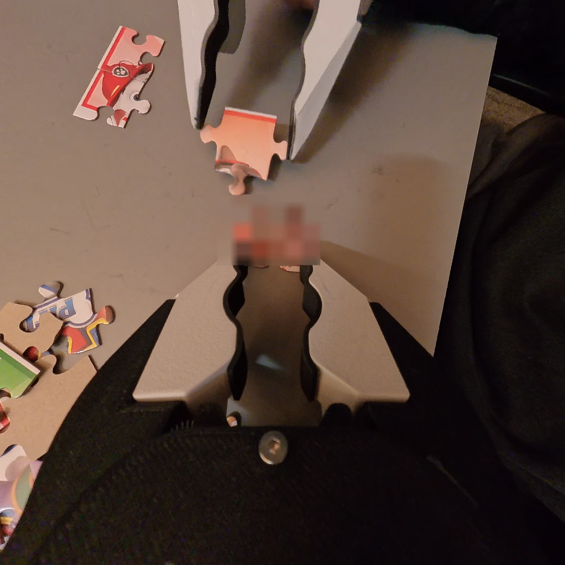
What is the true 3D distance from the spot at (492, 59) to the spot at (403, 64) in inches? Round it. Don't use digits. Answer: three inches
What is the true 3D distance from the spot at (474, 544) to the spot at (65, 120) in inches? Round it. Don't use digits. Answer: ten inches
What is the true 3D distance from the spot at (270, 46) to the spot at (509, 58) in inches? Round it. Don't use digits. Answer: ten inches
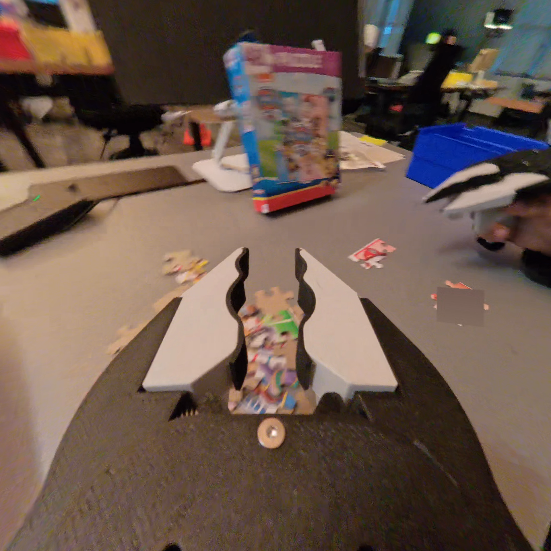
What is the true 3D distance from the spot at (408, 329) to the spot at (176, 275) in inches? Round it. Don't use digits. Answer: eleven inches
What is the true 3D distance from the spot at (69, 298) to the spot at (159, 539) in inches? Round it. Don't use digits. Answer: twelve inches
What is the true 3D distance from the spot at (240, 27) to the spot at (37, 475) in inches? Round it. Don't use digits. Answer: twenty-one inches
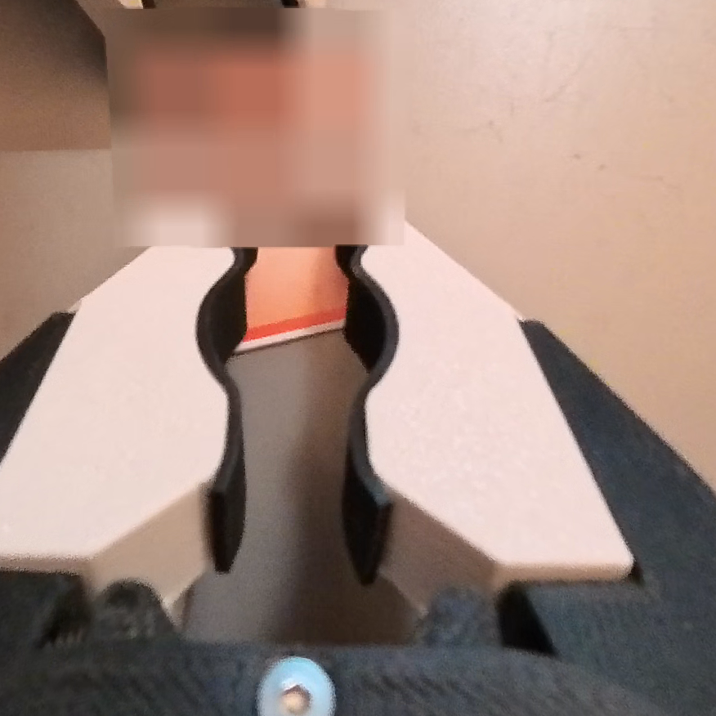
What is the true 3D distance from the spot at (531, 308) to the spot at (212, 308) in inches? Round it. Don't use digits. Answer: three inches
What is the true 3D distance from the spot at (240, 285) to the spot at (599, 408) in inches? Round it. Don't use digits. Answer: two inches
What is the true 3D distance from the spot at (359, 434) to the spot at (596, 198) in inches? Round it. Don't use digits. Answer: four inches
